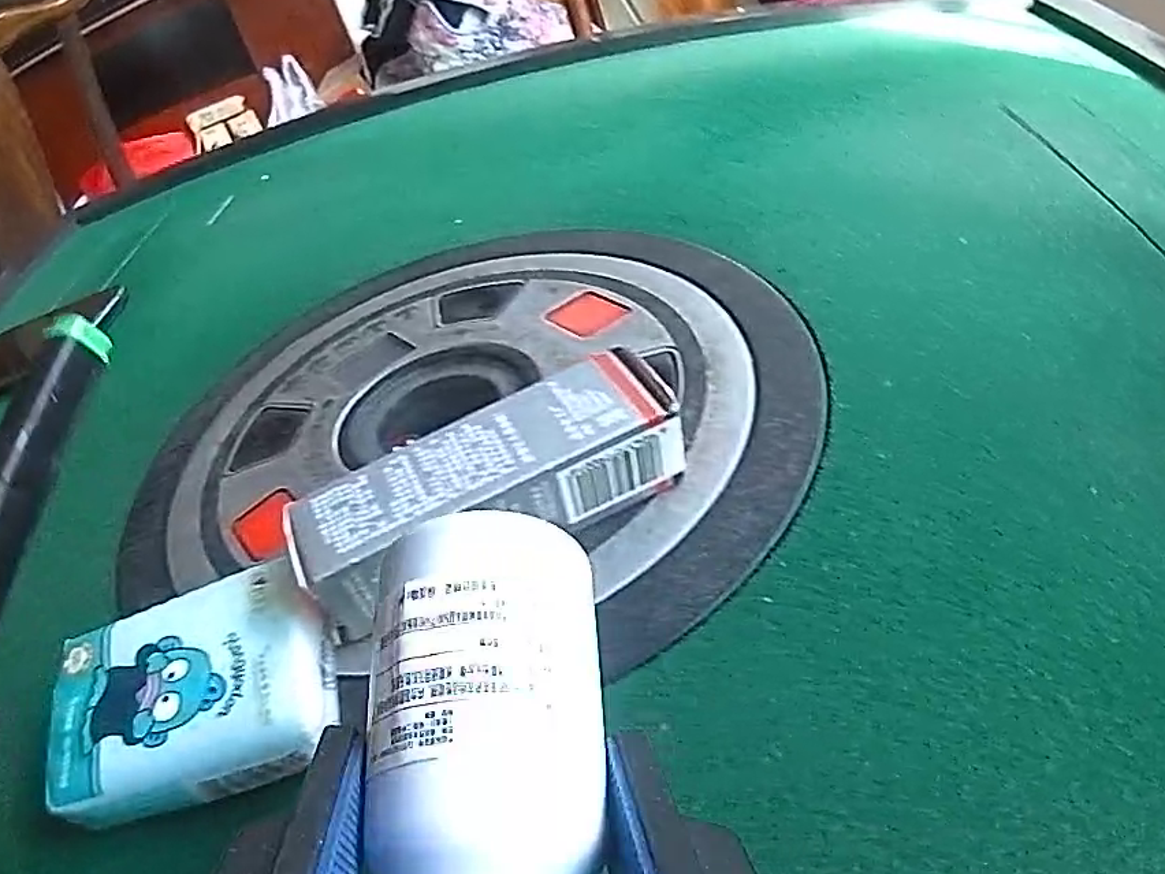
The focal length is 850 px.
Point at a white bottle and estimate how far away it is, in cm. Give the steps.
Position in the image: (487, 706)
Endpoints: (365, 794), (603, 799)
Size in the image = √((603 − 365)² + (799 − 794)²) = 238 px
Physical size ≈ 3.0 cm
Distance = focal length × physical size ÷ size in the image = 850 × 3.0 ÷ 238 = 10.7 cm
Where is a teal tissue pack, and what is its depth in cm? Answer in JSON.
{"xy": [213, 694], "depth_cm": 18.1}
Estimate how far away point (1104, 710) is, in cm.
12.9
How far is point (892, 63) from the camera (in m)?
0.37
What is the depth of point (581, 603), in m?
0.12
